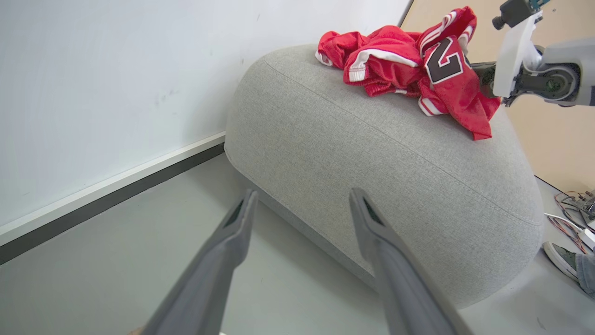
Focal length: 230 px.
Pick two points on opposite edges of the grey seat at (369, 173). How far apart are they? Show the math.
Actual span ≈ 52.9 cm
Endpoints: (226, 127), (543, 230)
Span in the image = √((543 − 226)² + (230 − 127)²) = 333 px
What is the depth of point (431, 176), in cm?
30.3
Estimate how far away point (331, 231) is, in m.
0.408
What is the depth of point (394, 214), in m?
0.328
